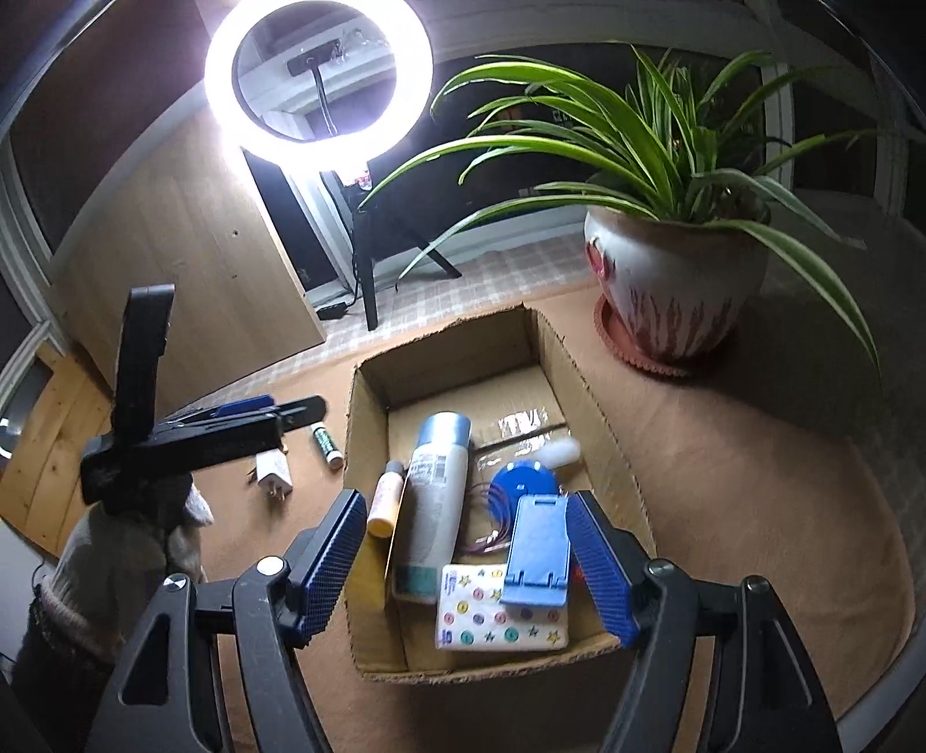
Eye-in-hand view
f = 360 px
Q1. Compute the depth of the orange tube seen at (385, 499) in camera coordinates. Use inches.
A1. 9.6 in

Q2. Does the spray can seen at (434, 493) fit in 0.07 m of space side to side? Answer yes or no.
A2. Yes

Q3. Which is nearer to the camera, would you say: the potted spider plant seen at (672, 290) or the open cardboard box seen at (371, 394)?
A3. The potted spider plant

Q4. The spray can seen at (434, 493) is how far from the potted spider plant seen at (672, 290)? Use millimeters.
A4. 217 mm

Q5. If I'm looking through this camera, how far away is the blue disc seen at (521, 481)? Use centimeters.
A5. 24.3 cm

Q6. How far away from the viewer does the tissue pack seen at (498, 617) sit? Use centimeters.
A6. 17.4 cm

